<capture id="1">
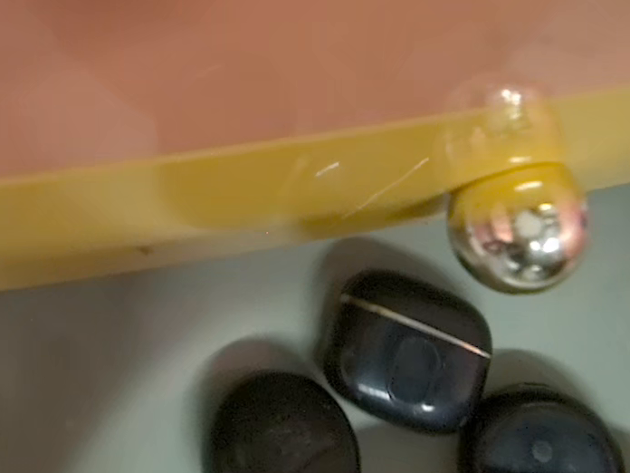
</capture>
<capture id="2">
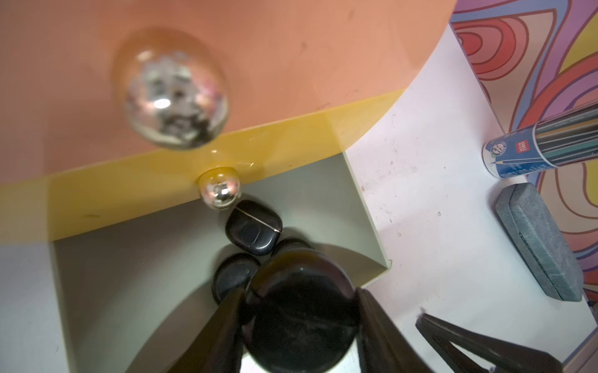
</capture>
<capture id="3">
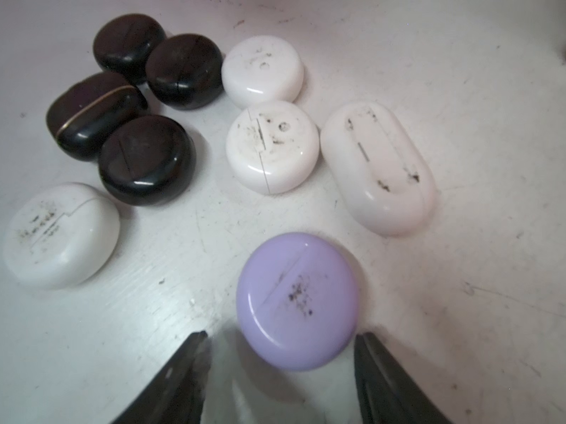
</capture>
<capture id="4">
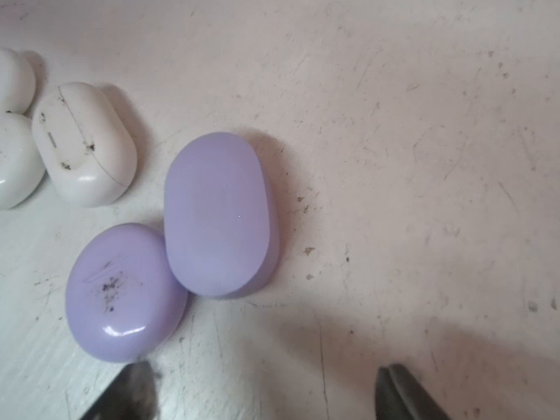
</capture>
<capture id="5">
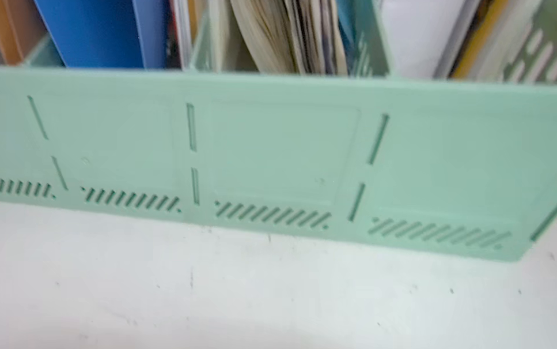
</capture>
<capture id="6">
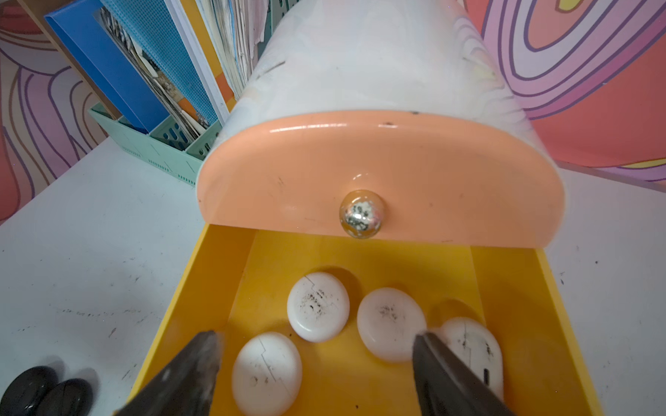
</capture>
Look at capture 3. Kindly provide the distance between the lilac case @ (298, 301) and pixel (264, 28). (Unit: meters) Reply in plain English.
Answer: From the lilac case @ (298, 301) to pixel (264, 28) it is 0.182 m.
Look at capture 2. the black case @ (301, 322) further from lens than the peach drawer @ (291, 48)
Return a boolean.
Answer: true
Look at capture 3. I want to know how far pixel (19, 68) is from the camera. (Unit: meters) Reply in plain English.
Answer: Pixel (19, 68) is at a depth of 0.183 m.
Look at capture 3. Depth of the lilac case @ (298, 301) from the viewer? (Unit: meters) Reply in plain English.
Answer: The photo places the lilac case @ (298, 301) at a depth of 0.087 m.
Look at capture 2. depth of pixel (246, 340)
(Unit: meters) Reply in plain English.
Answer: Pixel (246, 340) sits 0.080 m from the camera.
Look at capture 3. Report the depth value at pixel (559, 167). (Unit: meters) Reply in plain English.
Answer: Pixel (559, 167) appears at a camera distance of 0.118 m.
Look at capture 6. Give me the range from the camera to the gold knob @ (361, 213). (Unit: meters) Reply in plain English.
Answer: From the lens, the gold knob @ (361, 213) is about 0.124 m away.
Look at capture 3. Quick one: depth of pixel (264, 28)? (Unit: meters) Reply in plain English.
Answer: The camera is separated from pixel (264, 28) by 0.176 m.
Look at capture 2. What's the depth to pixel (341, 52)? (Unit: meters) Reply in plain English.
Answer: Looking through the camera, pixel (341, 52) is about 0.061 m away.
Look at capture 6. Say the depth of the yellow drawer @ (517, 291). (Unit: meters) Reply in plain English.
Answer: The yellow drawer @ (517, 291) appears at a camera distance of 0.166 m.
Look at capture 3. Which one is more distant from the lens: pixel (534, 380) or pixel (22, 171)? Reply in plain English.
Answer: Of pixel (534, 380) and pixel (22, 171), the more remote from the camera is pixel (22, 171).
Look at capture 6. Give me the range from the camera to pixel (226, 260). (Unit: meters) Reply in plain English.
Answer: Pixel (226, 260) sits 0.203 m from the camera.
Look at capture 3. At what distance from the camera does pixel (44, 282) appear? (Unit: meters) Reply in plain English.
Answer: Relative to the camera, pixel (44, 282) sits at a depth of 0.104 m.
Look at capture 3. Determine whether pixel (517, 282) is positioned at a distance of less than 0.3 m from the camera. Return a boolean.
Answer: true
